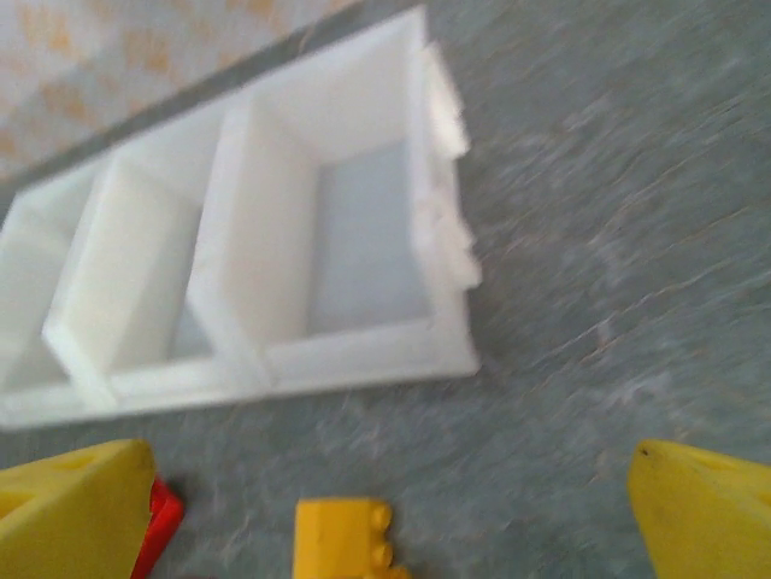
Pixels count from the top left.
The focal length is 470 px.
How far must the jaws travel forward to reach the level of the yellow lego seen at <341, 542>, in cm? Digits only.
7
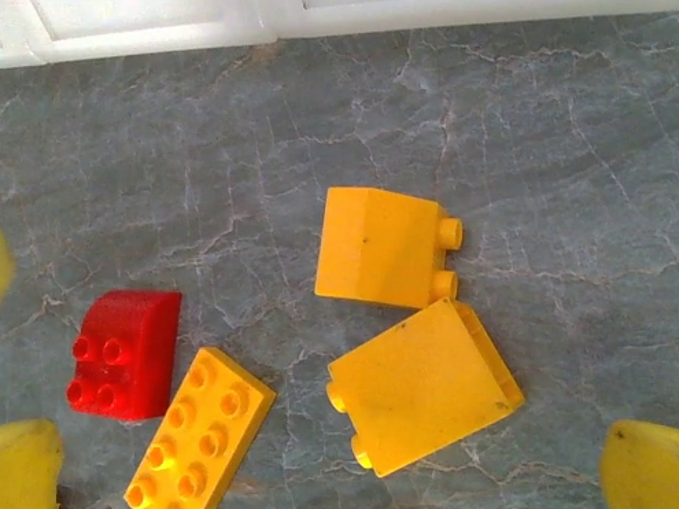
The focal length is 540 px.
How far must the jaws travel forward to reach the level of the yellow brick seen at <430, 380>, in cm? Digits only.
4
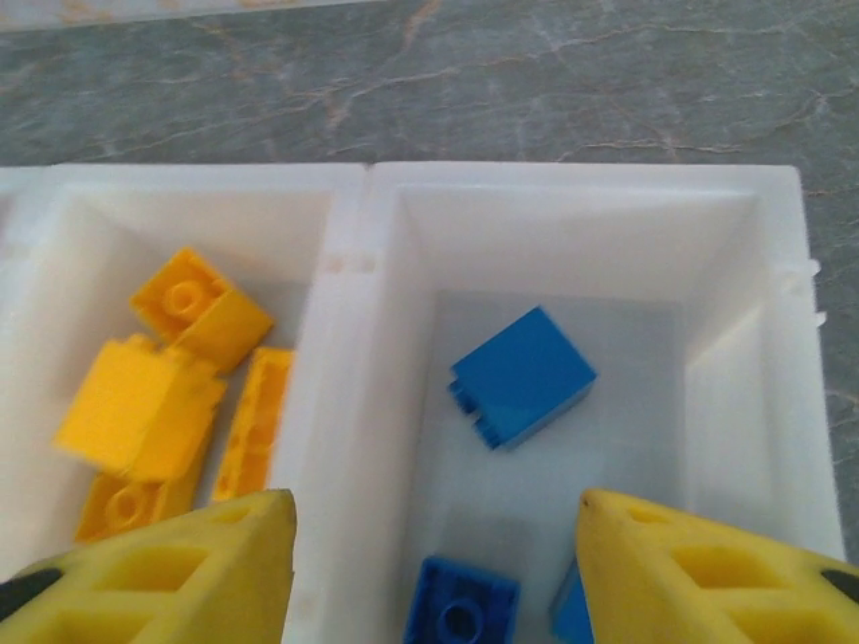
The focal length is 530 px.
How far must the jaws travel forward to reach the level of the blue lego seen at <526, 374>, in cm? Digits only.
8
